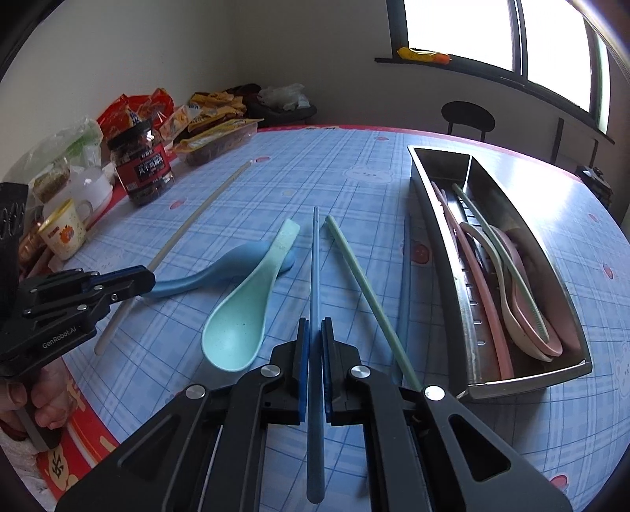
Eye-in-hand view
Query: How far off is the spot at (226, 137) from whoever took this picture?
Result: 42 cm.
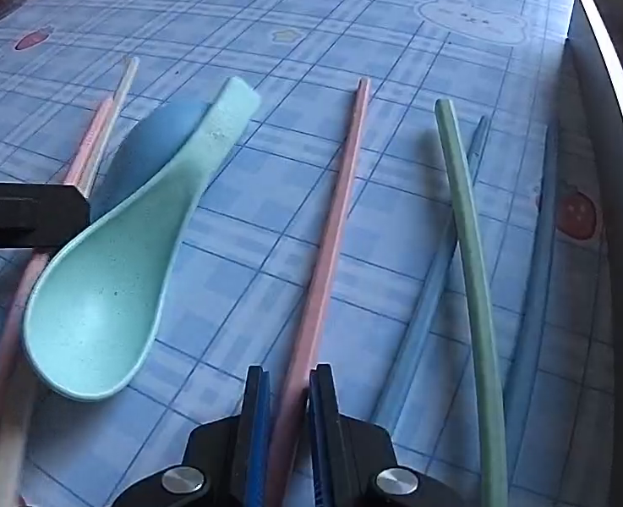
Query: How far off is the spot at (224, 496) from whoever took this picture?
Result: 8 cm.
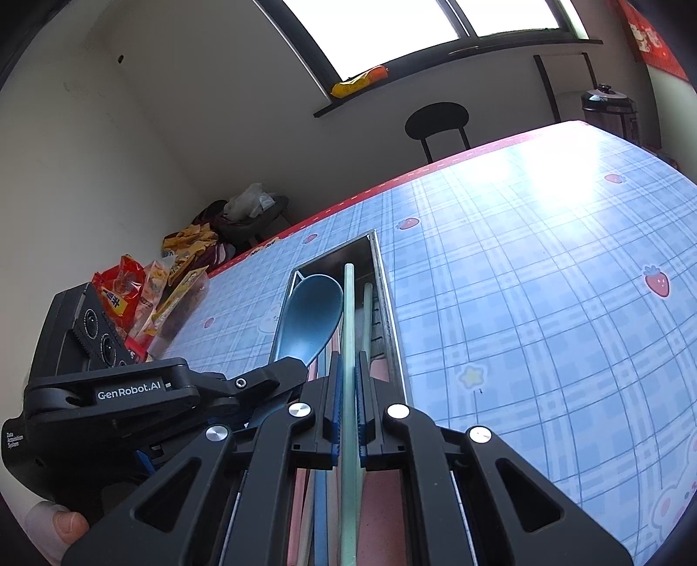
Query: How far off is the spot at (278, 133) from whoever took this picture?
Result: 103 cm.
